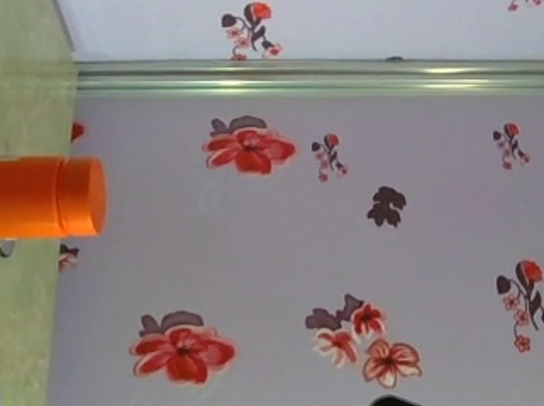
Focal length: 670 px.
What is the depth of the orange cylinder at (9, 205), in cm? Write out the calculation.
Real span ≈ 4.9 cm
Opposite edges: (9, 159), (9, 237)
Span in pixels = 237 - 159 = 78 px
Distance from the camera = focal length × real span / span in pixels = 670 × 4.9 / 78 = 42.1 cm
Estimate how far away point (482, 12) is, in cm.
80.8
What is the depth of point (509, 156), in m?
0.88
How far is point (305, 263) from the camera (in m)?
0.82
